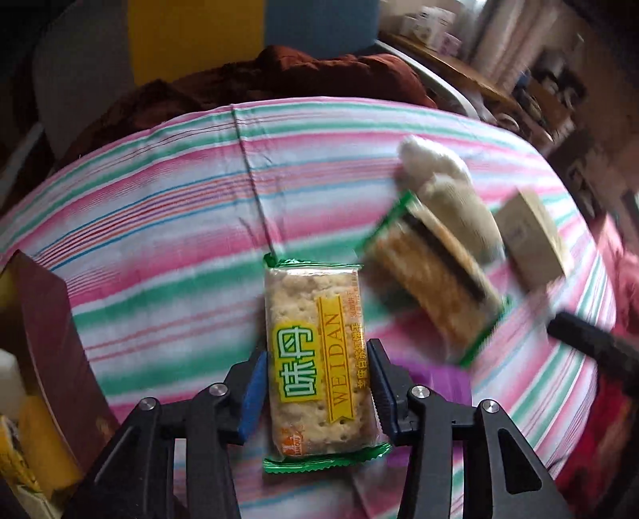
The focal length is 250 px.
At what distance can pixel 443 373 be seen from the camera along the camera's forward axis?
12.0 cm

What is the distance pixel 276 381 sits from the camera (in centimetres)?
9.4

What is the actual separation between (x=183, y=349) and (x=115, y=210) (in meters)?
0.13

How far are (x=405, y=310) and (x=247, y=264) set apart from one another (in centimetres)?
10.2

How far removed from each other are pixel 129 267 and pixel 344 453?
0.17 meters

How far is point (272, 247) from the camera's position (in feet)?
0.49

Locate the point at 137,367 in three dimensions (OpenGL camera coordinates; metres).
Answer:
(-0.104, -0.051, -0.107)

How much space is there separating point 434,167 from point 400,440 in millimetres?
220

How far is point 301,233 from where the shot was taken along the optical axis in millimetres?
158

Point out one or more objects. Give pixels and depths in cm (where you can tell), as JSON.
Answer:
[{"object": "dark red open box", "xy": [52, 359]}, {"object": "cracker packet", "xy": [315, 351], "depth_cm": 10.3}]

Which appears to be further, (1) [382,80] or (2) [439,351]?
(1) [382,80]

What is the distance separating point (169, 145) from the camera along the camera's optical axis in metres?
0.17

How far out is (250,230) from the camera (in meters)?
0.15

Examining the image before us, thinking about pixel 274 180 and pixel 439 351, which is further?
pixel 274 180

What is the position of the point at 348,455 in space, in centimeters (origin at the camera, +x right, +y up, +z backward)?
(1.3, -7.9, -8.9)

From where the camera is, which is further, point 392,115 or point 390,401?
point 392,115

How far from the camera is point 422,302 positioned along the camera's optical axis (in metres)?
0.14

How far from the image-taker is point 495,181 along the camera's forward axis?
246 mm
